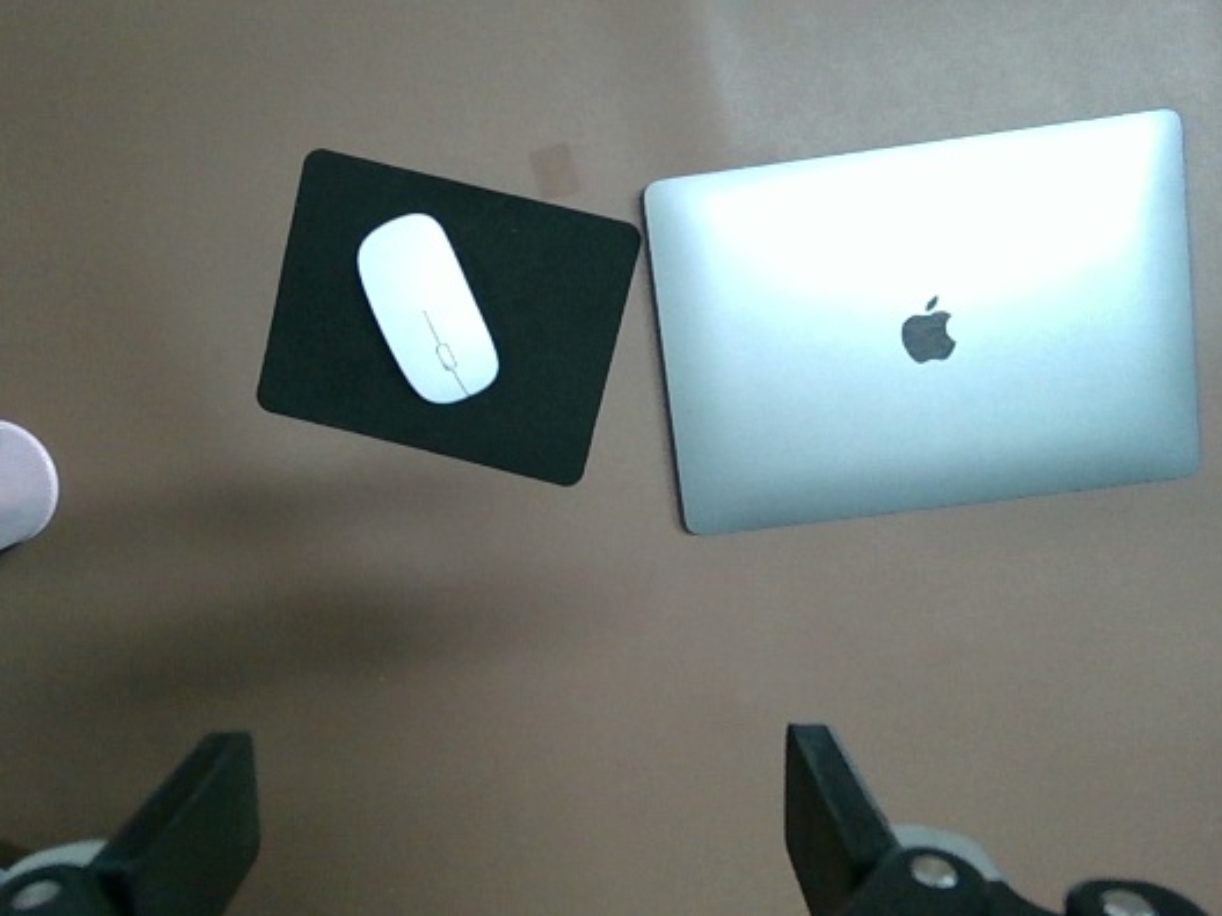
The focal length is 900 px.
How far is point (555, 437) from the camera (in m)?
0.544
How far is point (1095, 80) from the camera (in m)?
0.502
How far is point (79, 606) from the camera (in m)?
0.575
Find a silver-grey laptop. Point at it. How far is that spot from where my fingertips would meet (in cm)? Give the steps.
Where the fingertips would meet: at (526, 748), depth ≈ 16.4 cm
Silver-grey laptop: at (942, 323), depth ≈ 51.7 cm
Ahead = object depth − fingertip depth = 51.7 − 16.4 = 35.3 cm
Right of the fingertips ≈ 21.8 cm
Down from the fingertips ≈ -11.1 cm
Total distance = √(ahead² + right² + down²) = √(35.3² + 21.8² + (-11.1)²) = 42.9 cm
